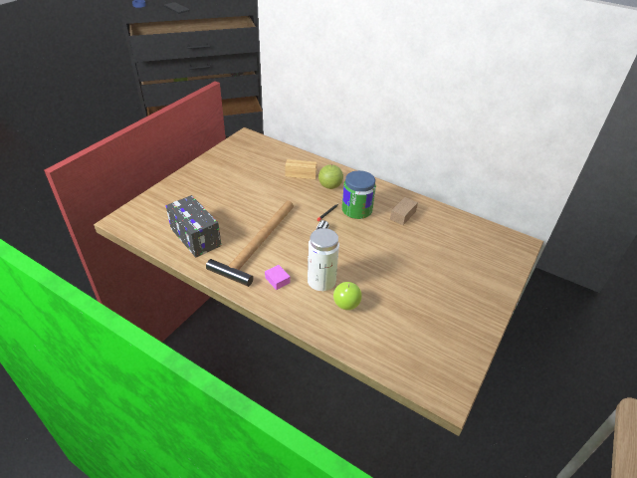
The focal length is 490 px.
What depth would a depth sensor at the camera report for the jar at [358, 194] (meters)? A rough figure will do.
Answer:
1.2
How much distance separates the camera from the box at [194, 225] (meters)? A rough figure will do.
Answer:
1.1
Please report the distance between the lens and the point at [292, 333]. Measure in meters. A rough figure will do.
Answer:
1.0
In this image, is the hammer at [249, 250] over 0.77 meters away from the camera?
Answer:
Yes.
